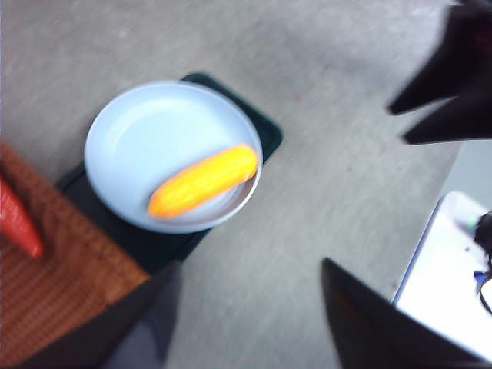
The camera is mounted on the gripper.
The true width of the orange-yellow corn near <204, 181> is 4.9 centimeters.
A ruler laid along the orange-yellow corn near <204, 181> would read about 14.5 centimeters.
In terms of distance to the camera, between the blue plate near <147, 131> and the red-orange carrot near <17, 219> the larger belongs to the blue plate.
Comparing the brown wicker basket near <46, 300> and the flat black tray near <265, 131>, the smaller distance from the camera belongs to the brown wicker basket.
